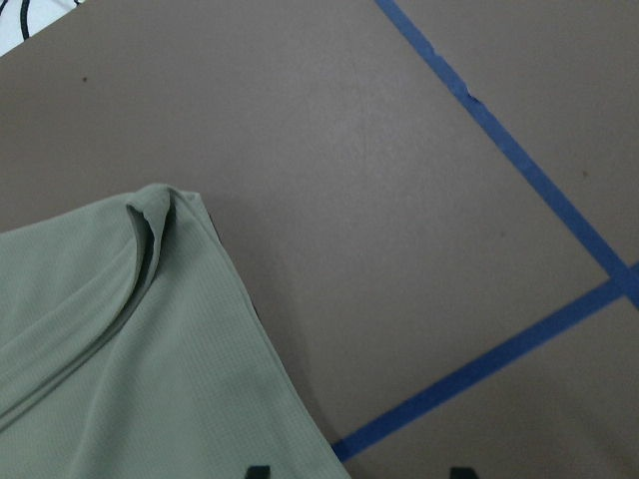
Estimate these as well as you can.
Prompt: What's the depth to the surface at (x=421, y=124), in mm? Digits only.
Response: 281

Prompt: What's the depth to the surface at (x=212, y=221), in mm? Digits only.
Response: 292

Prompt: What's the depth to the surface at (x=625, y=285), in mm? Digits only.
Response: 228

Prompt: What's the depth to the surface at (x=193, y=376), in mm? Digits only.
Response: 262

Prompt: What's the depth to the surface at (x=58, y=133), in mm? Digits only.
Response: 346

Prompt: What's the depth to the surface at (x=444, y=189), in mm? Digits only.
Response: 264

